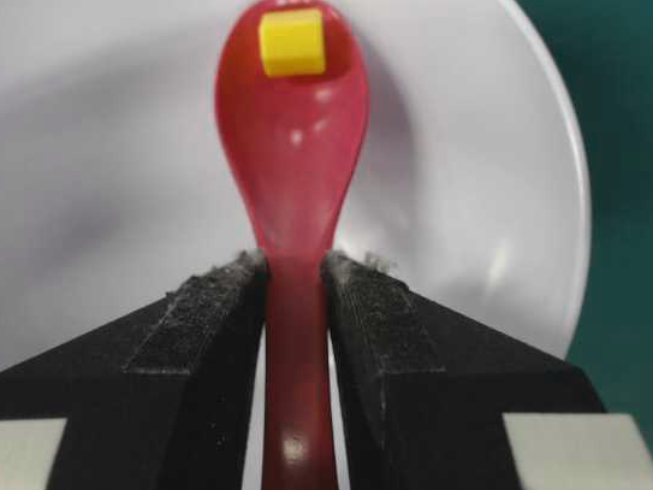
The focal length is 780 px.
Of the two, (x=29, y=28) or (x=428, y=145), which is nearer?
(x=29, y=28)

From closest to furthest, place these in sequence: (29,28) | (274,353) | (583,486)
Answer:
(583,486) < (274,353) < (29,28)

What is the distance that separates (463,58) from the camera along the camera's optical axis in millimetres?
186

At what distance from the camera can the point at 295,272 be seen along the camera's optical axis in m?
0.173

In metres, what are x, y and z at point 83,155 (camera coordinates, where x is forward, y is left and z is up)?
(0.210, 0.066, 0.024)

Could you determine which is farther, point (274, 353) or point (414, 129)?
point (414, 129)

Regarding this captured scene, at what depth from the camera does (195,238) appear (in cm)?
22.3

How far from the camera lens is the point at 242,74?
0.195m

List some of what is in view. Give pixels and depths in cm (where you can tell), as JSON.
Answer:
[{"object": "yellow hexagonal prism block", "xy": [291, 41]}, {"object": "white bowl", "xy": [73, 181], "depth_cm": 21.0}, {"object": "pink-red spoon", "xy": [295, 145]}]

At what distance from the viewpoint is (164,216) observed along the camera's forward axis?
22.2 cm

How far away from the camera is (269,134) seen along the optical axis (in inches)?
7.62

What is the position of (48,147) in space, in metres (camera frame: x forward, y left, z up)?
(0.202, 0.073, 0.025)

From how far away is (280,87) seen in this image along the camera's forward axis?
19.5cm

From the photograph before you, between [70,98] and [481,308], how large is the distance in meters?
0.117

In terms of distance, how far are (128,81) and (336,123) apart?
0.191 ft

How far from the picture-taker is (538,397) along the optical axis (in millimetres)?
86
